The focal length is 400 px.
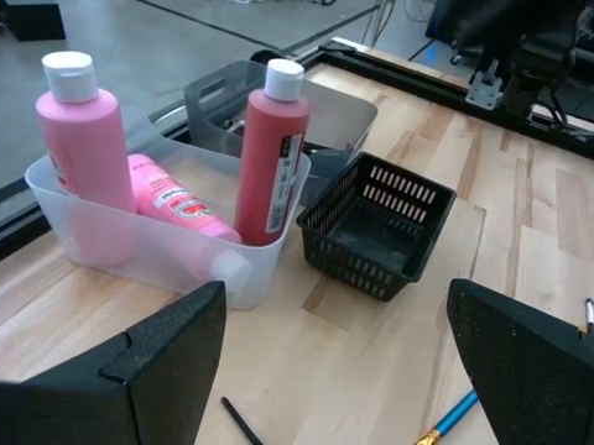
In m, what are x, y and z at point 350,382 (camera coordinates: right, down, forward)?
(0.039, 0.117, 0.289)

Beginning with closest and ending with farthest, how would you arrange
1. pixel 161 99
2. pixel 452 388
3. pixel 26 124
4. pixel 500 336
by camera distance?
pixel 500 336, pixel 452 388, pixel 26 124, pixel 161 99

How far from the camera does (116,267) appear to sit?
32.0cm

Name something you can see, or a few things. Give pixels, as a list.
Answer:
- clear bin (156, 252)

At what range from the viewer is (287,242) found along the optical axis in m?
0.387

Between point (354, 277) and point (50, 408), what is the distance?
12.19 inches

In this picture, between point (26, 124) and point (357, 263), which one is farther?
point (26, 124)

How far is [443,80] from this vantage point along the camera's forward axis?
29.76 inches

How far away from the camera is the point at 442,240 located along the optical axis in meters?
0.430

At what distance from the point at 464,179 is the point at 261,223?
32.1cm

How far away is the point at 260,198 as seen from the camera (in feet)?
1.099

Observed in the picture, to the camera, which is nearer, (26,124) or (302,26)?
(26,124)

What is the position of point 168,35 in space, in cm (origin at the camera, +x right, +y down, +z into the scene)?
(-95.4, -139.7, 299.4)

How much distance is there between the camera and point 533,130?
668 mm

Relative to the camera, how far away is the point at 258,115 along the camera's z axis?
0.296 m

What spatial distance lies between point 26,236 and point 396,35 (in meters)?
3.843

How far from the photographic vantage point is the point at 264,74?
52.8 centimetres

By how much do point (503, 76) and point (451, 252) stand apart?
1.479ft
